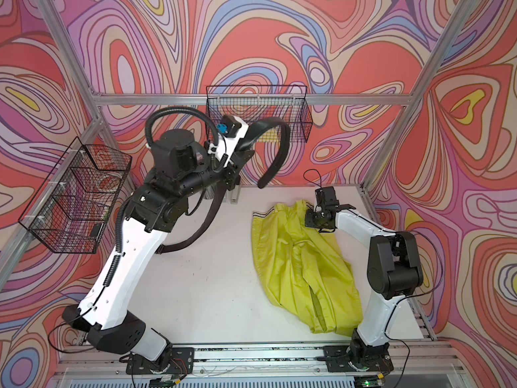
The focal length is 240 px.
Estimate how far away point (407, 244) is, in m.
0.53
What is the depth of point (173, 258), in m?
0.97
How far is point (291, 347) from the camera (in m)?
0.78
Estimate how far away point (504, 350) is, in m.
0.62
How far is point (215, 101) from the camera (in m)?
0.90
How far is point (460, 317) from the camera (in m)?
0.74
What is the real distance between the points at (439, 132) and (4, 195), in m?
1.27
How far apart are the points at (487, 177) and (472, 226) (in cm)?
14.2
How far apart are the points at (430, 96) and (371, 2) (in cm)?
37.9
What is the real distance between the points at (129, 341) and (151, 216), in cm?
23.5
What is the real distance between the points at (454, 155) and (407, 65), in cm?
35.2
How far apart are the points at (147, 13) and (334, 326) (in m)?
1.12
